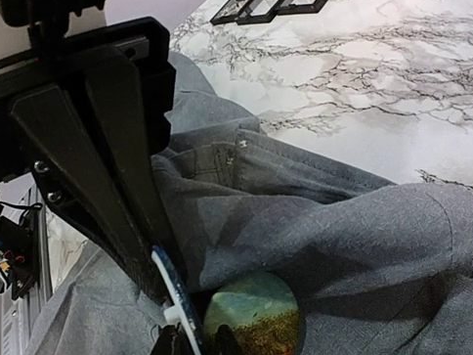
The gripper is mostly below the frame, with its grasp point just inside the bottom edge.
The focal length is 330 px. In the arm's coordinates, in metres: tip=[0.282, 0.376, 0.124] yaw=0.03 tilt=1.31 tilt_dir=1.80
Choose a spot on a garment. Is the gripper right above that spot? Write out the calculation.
Garment: at (373, 255)
Where the gripper would land: (196, 338)
Error right in the picture: about 0.055 m
Error up in the picture: about 0.022 m
Picture right, in the arm's axes = (cos(yaw), sin(yaw)) = (cos(0.03), sin(0.03)) = (1.000, 0.030)
Picture up, in the arm's axes = (-sin(yaw), cos(yaw)) = (-0.030, 1.000)
Move = error right * picture right + error up * picture up = 0.055 * (1.000, 0.030) + 0.022 * (-0.030, 1.000) = (0.054, 0.024) m
Target = tip + move = (0.282, 0.376) + (0.054, 0.024) = (0.336, 0.400) m
Length of the move = sqrt(0.054^2 + 0.024^2) = 0.059 m
Lined up (within 0.02 m)? 0.059 >= 0.02, so no
